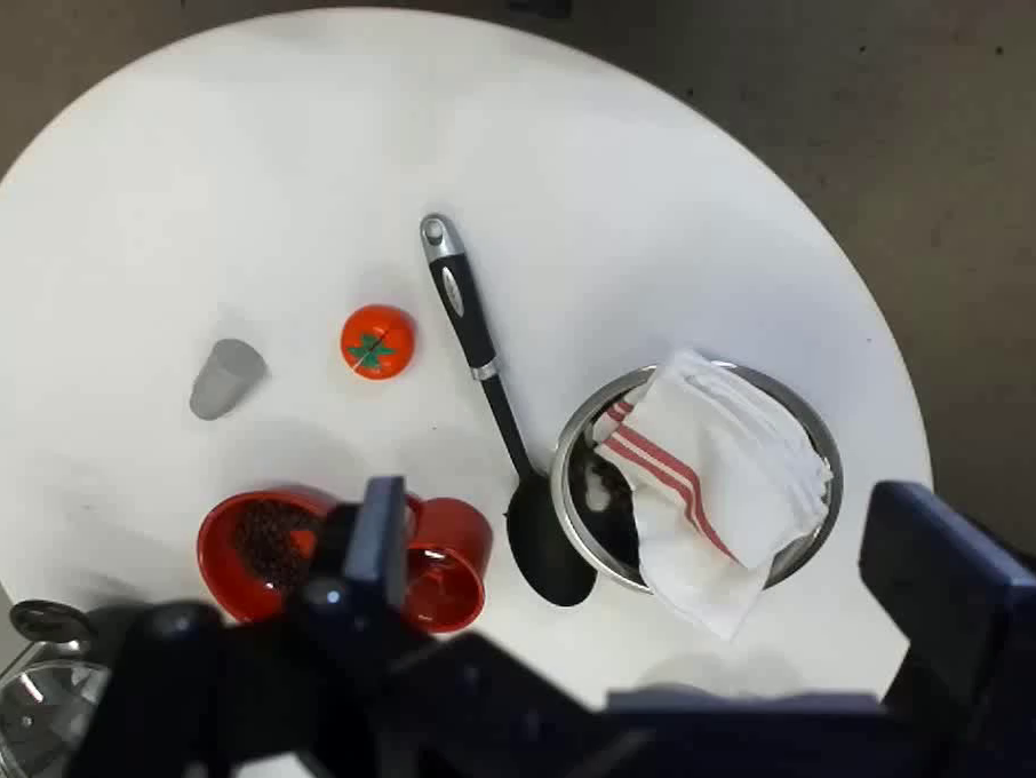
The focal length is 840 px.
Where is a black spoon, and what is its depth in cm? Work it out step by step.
Pixel: (557, 570)
Edge pixels: (419, 231), (570, 604)
Span in pixels = sqrt((570 - 419)^2 + (604 - 231)^2) = 402 px
Physical span: about 33.4 cm
Depth = focal length * physical span / span in pixels = 840 * 33.4 / 402 = 69.8 cm
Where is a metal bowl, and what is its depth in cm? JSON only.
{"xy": [790, 558], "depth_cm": 56.6}
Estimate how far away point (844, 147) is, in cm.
119.6
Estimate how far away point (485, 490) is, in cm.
73.7
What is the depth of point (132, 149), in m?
0.667
